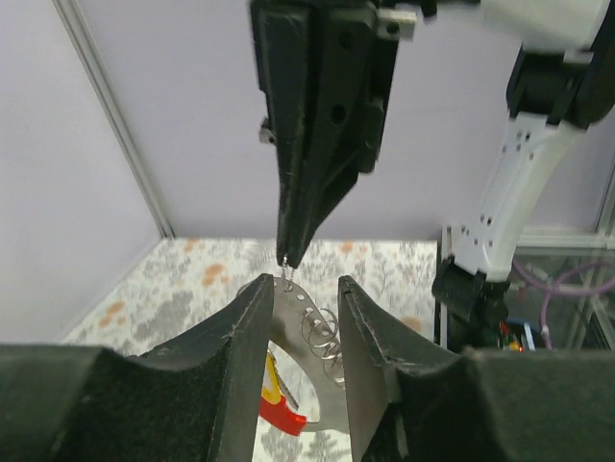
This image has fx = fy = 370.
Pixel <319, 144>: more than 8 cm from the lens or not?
Yes.
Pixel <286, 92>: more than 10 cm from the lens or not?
Yes.
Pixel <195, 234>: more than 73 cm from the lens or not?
Yes.
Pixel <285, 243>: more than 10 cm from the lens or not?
Yes.
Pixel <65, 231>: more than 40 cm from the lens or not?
Yes.
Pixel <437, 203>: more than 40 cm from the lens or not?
Yes.
